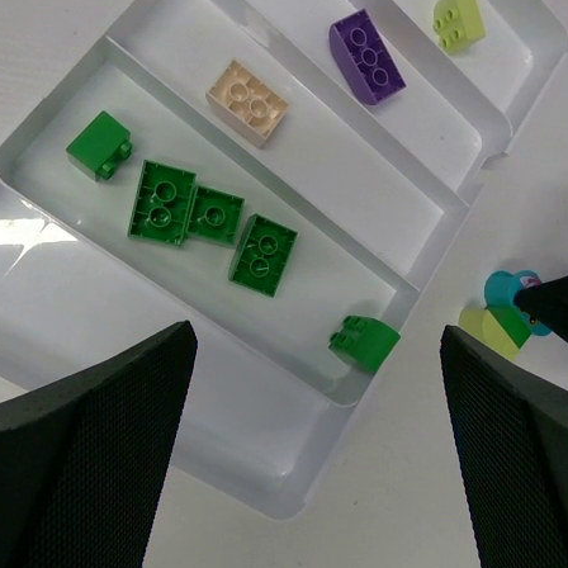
Width-wise, the purple brick near (365, 56) comes in at 0.038m.
Of the tray and the purple brick near (365, 56), the camera is farther from the purple brick.
Of the peach brick near (249, 100) and the yellow-green brick near (457, 14), the one with the larger depth is the yellow-green brick.
The object referred to as the purple brick near (365, 56) is roughly 0.065m long.
